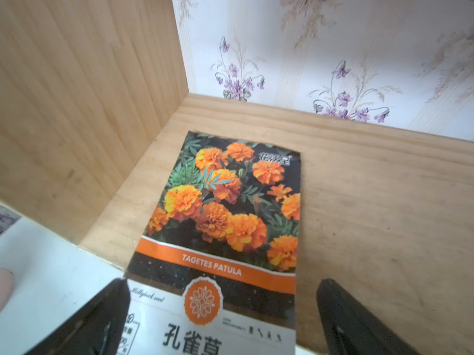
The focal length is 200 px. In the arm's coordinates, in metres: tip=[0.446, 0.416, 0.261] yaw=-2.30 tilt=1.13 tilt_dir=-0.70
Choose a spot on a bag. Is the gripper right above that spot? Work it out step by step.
Bag: at (210, 274)
Going straight down, the gripper lands at: (223, 302)
Offset right in the picture ≈ -0.009 m
Offset up in the picture ≈ 0.015 m
Picture right, in the arm's axes = (cos(yaw), sin(yaw)) = (cos(-2.30), sin(-2.30)) = (-0.666, -0.746)
Picture up, in the arm's axes = (-sin(yaw), cos(yaw)) = (0.746, -0.666)
Move = offset right × picture right + offset up × picture up = -0.009 × (-0.666, -0.746) + 0.015 × (0.746, -0.666) = (0.017, -0.003) m
Target = tip + move = (0.446, 0.416) + (0.017, -0.003) = (0.463, 0.413) m
Length of the move = √(0.017² + (-0.003)²) = 0.017 m
Lined up (within 0.02 m)? 0.017 < 0.02, so yes
